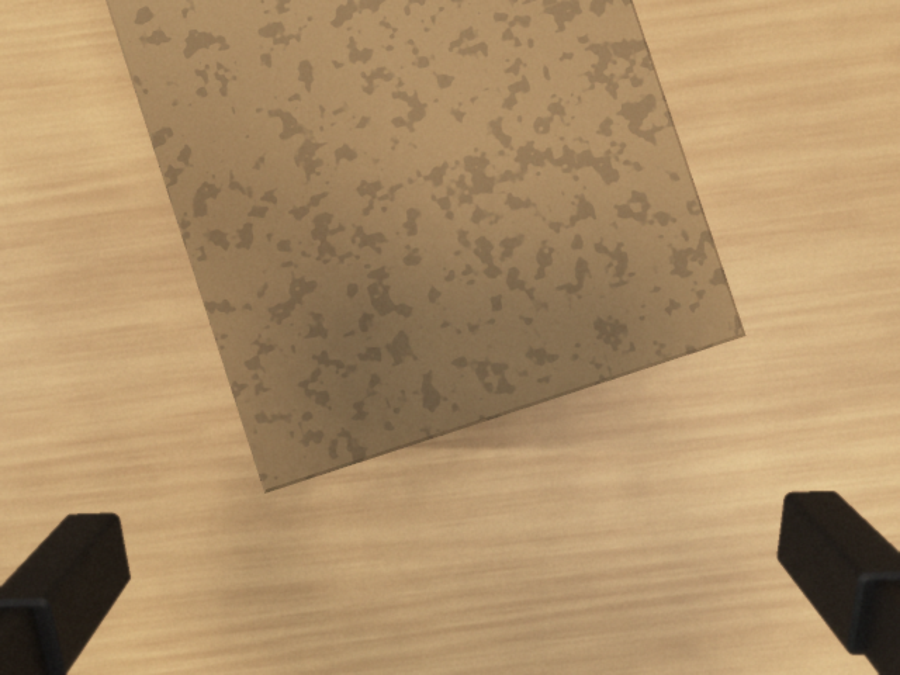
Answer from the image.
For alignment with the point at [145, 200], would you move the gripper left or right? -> left
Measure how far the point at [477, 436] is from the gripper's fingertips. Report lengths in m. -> 0.114 meters
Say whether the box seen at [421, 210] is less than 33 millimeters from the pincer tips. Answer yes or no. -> no
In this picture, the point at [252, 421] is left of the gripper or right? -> left
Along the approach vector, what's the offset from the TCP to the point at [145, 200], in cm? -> 13.3 centimeters
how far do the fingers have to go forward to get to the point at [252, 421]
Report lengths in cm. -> 4.8 centimeters
